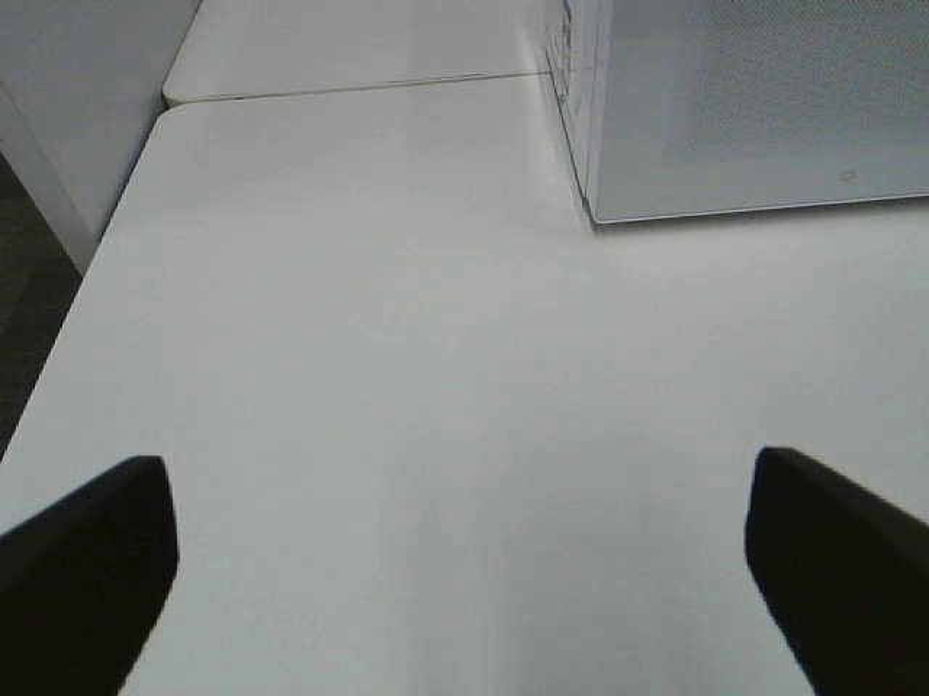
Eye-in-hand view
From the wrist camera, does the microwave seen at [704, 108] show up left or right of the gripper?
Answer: right
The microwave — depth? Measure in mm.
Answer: 435
